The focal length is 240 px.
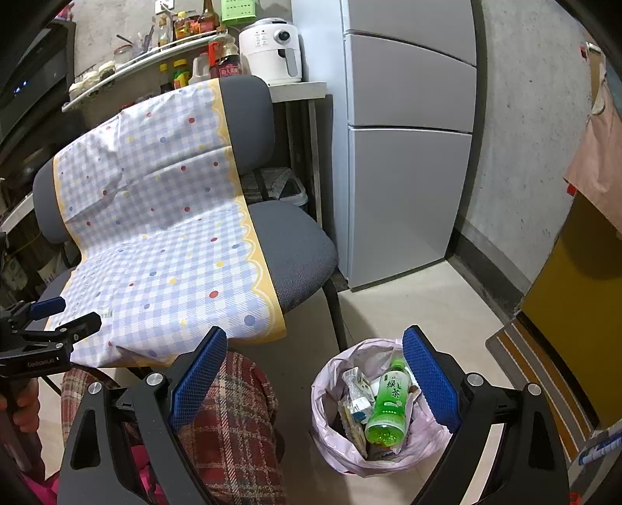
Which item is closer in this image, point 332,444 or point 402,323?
point 332,444

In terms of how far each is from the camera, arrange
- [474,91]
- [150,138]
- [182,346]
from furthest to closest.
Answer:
1. [474,91]
2. [150,138]
3. [182,346]

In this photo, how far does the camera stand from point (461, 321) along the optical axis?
30.39 inches

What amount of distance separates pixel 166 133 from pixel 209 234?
293 mm

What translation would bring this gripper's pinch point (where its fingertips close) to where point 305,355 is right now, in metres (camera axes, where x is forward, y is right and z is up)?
(0.616, -0.028, -0.260)

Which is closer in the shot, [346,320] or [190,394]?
[190,394]

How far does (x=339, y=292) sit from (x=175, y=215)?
2.144 ft

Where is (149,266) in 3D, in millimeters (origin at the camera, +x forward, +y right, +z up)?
(399, -329, -3)

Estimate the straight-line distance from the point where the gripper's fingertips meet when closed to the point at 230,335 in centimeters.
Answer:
21.8

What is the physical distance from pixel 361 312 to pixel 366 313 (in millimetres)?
16

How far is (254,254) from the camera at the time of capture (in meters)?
0.397

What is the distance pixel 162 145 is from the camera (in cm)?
44.8

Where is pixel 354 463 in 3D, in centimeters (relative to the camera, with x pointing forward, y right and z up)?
(28.1, 6.5, -31.7)

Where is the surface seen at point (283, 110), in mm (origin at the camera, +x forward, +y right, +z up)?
(910, -133, 692)

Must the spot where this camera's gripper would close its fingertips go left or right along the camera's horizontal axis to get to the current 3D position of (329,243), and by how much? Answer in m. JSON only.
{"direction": "right", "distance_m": 0.026}

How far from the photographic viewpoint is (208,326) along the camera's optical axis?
0.986 ft

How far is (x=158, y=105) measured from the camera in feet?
1.344

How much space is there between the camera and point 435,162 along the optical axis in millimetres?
662

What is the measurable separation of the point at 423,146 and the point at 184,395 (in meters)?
0.780

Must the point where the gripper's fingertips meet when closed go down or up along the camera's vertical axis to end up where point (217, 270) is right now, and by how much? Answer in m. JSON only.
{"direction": "up", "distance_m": 0.027}

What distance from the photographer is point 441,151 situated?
25.26 inches

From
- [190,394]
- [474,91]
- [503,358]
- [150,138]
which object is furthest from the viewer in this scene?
[503,358]

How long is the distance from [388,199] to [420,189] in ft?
0.427

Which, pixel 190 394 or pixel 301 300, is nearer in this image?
pixel 190 394

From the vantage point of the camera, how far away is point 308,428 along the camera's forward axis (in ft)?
1.854

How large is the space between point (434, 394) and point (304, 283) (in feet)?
0.915

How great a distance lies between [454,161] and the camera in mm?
681
